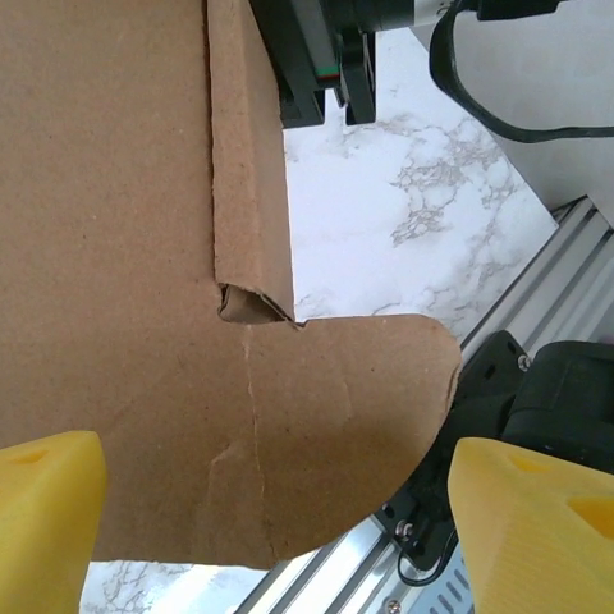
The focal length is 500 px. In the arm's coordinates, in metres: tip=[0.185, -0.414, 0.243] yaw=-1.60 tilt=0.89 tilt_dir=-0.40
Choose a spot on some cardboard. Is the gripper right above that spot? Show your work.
Cardboard: pixel (62, 269)
Where the gripper would land: (279, 460)
Gap right in the picture ≈ -0.043 m
Gap up in the picture ≈ 0.038 m
Picture right, in the arm's axes = (cos(yaw), sin(yaw)) = (cos(-1.60), sin(-1.60)) = (-0.029, -1.000)
Picture up, in the arm's axes = (-sin(yaw), cos(yaw)) = (1.000, -0.029)
Move = gap right × picture right + gap up × picture up = -0.043 × (-0.029, -1.000) + 0.038 × (1.000, -0.029) = (0.039, 0.042) m
New position = tip + move = (0.185, -0.414) + (0.039, 0.042) = (0.224, -0.372) m
Distance to move = √(0.039² + 0.042²) = 0.057 m
Lined up (within 0.02 m)? 0.057 ≥ 0.02, so no
